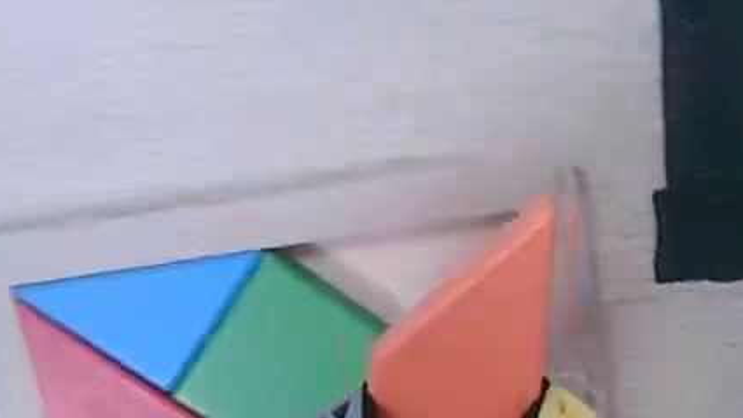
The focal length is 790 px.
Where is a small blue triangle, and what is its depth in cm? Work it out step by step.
Position in the image: (151, 315)
Edges: (136, 268), (153, 383)
Span in pixels = √((153 - 136)² + (383 - 268)²) = 116 px
Actual span ≈ 2.3 cm
Distance from the camera = focal length · actual span / span in pixels = 790 · 2.3 / 116 = 15.7 cm
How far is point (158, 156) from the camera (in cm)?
15.3
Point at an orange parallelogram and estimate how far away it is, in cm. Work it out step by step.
Position in the image: (458, 371)
Edges: (376, 406), (520, 416)
Span in pixels = √((520 - 376)² + (416 - 406)²) = 144 px
Actual span ≈ 2.3 cm
Distance from the camera = focal length · actual span / span in pixels = 790 · 2.3 / 144 = 12.6 cm
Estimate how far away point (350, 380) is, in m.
0.156
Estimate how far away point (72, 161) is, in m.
0.152
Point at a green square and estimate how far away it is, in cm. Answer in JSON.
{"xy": [287, 354], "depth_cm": 15.5}
